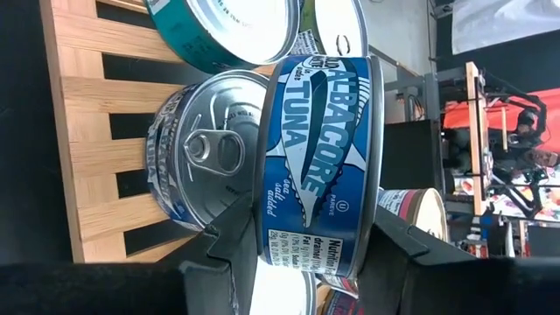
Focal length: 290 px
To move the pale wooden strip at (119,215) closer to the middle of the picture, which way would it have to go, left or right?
Right.
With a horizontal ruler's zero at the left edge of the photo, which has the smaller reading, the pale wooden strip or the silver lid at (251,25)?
The pale wooden strip.
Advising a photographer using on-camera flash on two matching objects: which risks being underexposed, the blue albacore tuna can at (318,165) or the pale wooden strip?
The pale wooden strip.
